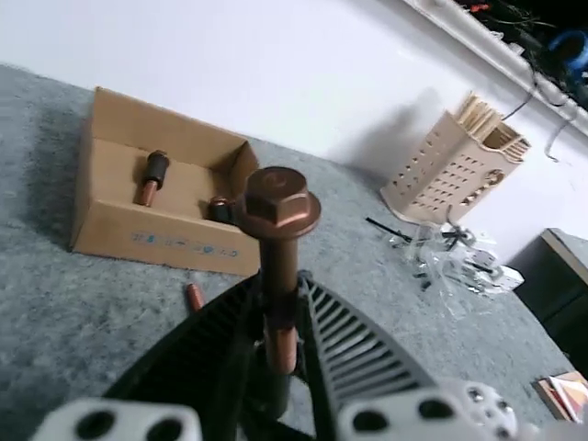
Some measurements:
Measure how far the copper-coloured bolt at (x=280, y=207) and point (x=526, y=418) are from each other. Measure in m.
0.465 m
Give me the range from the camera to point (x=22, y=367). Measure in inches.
8.7 in
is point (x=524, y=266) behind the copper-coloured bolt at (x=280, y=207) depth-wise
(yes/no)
yes
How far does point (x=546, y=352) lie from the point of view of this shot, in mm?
564 mm
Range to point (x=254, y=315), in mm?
113 mm
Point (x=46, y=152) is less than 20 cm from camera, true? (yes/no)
no
